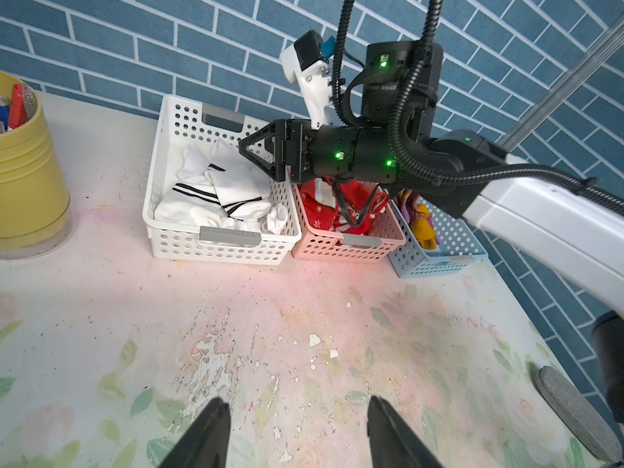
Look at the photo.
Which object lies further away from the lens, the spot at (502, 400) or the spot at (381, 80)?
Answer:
Between the spot at (381, 80) and the spot at (502, 400), the one that lies farther from the camera is the spot at (502, 400).
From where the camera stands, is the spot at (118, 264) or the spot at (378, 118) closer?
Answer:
Between the spot at (118, 264) and the spot at (378, 118), the one more in the foreground is the spot at (378, 118).
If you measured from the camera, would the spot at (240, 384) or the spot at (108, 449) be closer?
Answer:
The nearer to the camera, of the spot at (240, 384) and the spot at (108, 449), is the spot at (108, 449).
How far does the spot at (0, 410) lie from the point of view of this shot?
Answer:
The distance from the camera to the spot at (0, 410) comes out to 21.3 cm.
